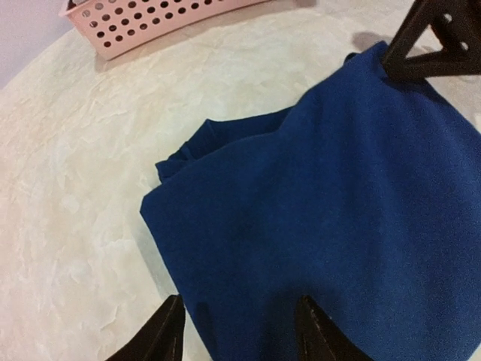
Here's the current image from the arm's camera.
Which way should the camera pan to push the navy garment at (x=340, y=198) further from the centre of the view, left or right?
Left

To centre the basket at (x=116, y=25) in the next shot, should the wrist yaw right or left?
Left

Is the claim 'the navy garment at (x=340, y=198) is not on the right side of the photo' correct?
No

